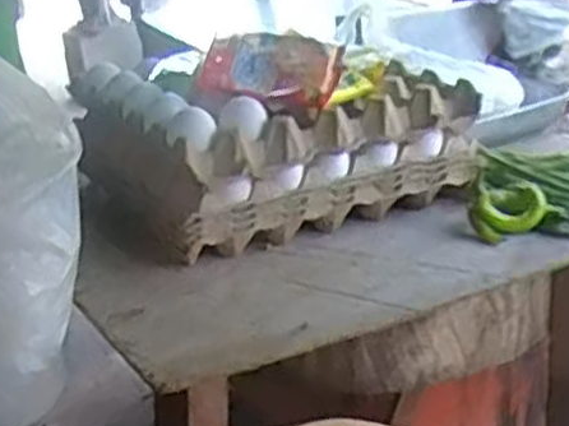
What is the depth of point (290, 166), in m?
0.833
